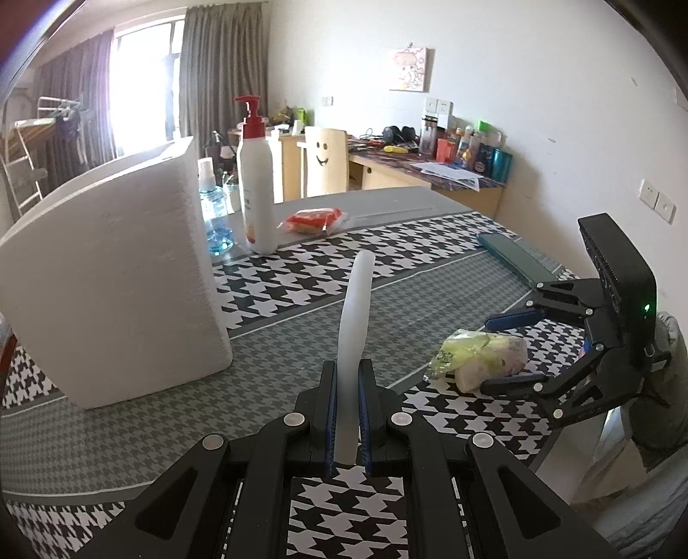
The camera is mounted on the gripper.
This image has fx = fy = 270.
Please tell me the depth of point (330, 159) as seen from the camera. Roughly is fine.
About 1.03 m
Of the two, point (455, 289) and point (440, 159), which is closest to the camera?
Point (455, 289)
What's the distance from my viewpoint to point (496, 246)? Roughly is fine.
About 0.37 m
Which is further into the scene, point (547, 343) or point (520, 347)?
Point (547, 343)
Please report the distance between the lens and point (514, 278). Roughly is fine.
About 0.33 m
How far is point (514, 278) from point (330, 159)? Roughly is fine.
About 0.97 m
